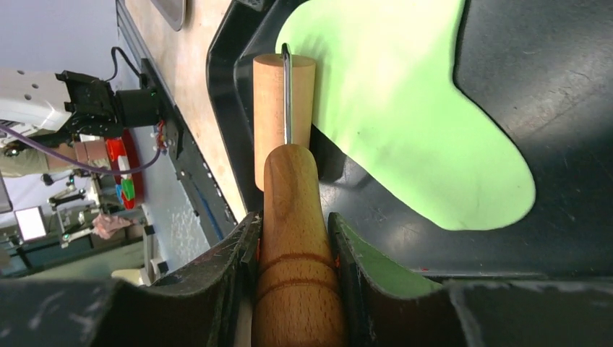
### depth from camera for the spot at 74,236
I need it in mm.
3002 millimetres

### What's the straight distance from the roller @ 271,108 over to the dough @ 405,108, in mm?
82 millimetres

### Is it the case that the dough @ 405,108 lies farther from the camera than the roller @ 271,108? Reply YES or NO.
NO

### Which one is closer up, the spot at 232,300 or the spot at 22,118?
The spot at 232,300

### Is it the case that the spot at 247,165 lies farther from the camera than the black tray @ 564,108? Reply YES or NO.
YES

